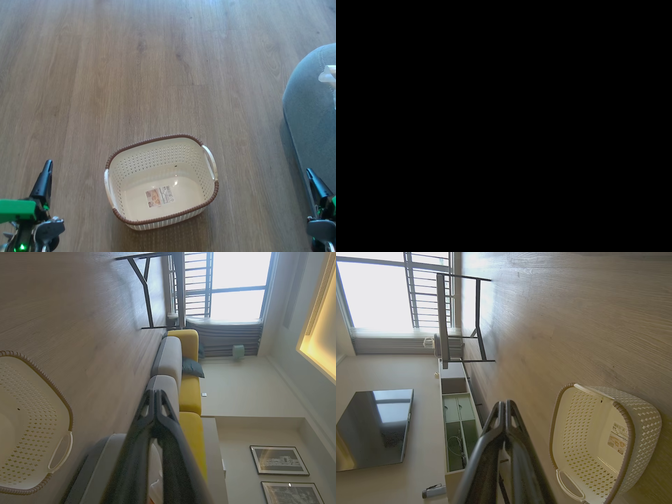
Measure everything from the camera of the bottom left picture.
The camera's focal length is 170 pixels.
> Work out whether the yellow sofa at x=190, y=399 or the basket at x=24, y=402 is the more distant one.
the yellow sofa
> Work out whether pixel x=141, y=317 or pixel x=232, y=307 is the more distant one.
pixel x=232, y=307
> Work out whether pixel x=112, y=342 or pixel x=263, y=291 is the more distant one.
pixel x=263, y=291
> Work out whether pixel x=44, y=317 or pixel x=233, y=264 is the more distant one.
pixel x=233, y=264
